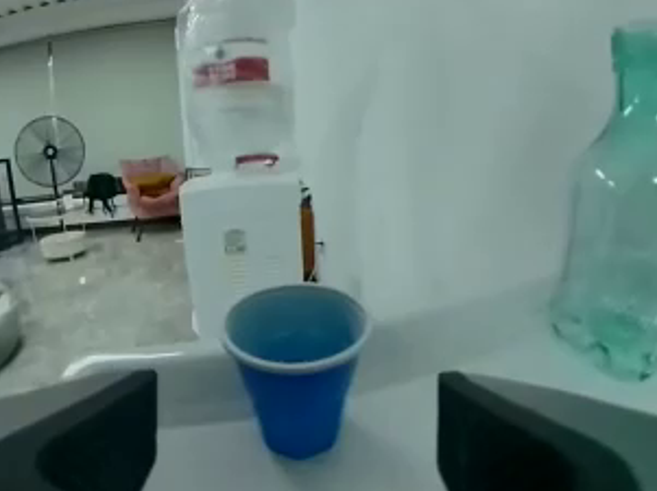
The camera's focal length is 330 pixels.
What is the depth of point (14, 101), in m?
3.508
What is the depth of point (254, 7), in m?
0.684
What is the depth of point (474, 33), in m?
0.474
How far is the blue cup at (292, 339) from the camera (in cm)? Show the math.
Physical size ≈ 8.9 cm
Opposite edges: (262, 438), (310, 283)
Size in pixels = √((310 − 262)² + (438 − 283)²) = 162 px
Depth = focal length × physical size / size in pixels = 330 × 8.9 / 162 = 18.1 cm
